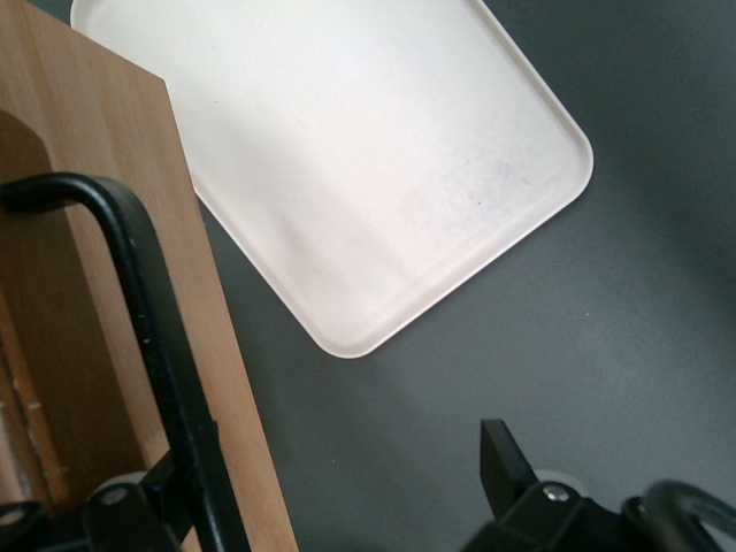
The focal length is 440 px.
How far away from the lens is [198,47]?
1.180 ft

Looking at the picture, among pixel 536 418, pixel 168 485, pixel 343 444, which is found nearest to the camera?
pixel 168 485

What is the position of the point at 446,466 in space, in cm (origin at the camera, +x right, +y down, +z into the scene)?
(6.6, 17.0, 39.5)

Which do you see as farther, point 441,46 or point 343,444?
point 343,444

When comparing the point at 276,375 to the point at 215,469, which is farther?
the point at 276,375

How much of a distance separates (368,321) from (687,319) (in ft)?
0.840

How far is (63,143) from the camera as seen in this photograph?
14.2 cm

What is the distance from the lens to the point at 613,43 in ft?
1.066

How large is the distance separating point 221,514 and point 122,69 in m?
0.181

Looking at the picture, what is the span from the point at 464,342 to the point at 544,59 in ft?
0.755

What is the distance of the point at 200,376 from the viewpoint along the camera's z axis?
0.177 m

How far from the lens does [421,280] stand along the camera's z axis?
368 mm

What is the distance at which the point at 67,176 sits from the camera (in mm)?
112

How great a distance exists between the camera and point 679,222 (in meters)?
0.339

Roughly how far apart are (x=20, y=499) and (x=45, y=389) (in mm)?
25

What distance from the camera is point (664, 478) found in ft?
1.223

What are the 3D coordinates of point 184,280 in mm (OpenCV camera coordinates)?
(-80, 1, 188)

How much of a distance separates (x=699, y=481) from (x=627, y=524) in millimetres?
378

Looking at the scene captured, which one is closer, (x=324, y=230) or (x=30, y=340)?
(x=30, y=340)

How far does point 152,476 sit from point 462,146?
0.309m

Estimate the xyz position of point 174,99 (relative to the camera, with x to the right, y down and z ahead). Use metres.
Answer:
(-0.167, -0.149, 0.369)

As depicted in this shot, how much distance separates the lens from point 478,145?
13.63 inches

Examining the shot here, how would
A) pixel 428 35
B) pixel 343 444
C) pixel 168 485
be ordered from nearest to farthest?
pixel 168 485
pixel 428 35
pixel 343 444
